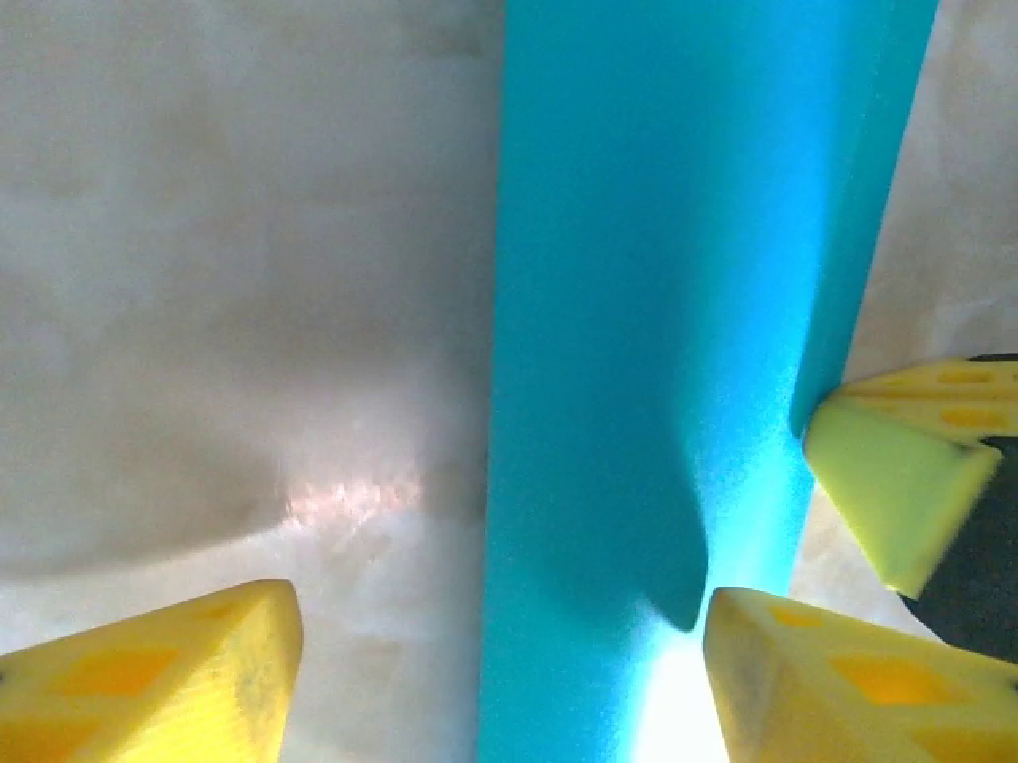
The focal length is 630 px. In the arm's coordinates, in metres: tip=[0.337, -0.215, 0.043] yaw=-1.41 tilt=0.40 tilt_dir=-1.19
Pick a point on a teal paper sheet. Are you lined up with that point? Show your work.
Teal paper sheet: pixel (702, 150)
Where the gripper would land: (446, 518)
Gap right in the image: about 0.037 m
Gap up in the image: about 0.065 m
Image right, in the arm's axes = (cos(yaw), sin(yaw)) = (cos(-1.41), sin(-1.41)) = (0.160, -0.987)
Image up, in the arm's axes = (-sin(yaw), cos(yaw)) = (0.987, 0.160)
Move = gap right * image right + gap up * image up = 0.037 * (0.160, -0.987) + 0.065 * (0.987, 0.160) = (0.070, -0.026) m
Goal = tip + move = (0.337, -0.215) + (0.070, -0.026) = (0.407, -0.241) m
Distance to move = sqrt(0.070^2 + (-0.026)^2) = 0.075 m
Lined up (within 0.02 m)? 0.075 >= 0.02, so no
